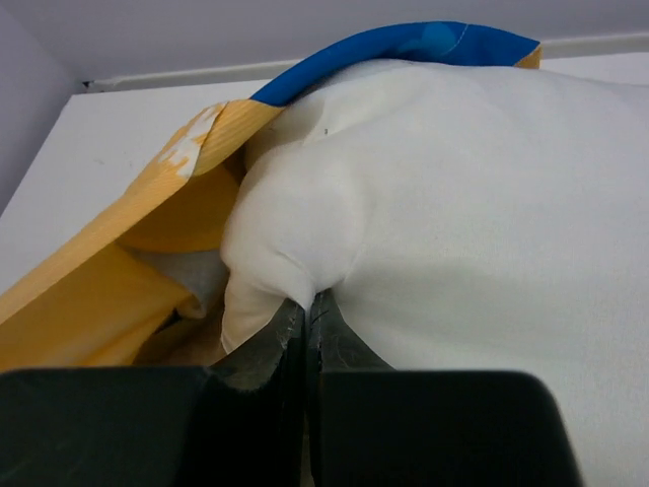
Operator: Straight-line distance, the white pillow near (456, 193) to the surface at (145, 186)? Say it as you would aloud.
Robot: one hundred thirty-three millimetres
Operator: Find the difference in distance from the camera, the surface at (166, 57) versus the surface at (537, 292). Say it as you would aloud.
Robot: four hundred eleven millimetres
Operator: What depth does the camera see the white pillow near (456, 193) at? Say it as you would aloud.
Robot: one hundred seventy-eight millimetres
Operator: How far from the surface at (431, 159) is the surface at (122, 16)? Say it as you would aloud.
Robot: five hundred forty-four millimetres
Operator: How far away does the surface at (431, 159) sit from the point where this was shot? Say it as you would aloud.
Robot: one hundred eighty millimetres
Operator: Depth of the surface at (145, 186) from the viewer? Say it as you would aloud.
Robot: one hundred sixty-three millimetres
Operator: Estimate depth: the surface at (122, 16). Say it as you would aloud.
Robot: five hundred twenty-nine millimetres
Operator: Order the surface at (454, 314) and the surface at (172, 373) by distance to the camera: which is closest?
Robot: the surface at (172, 373)
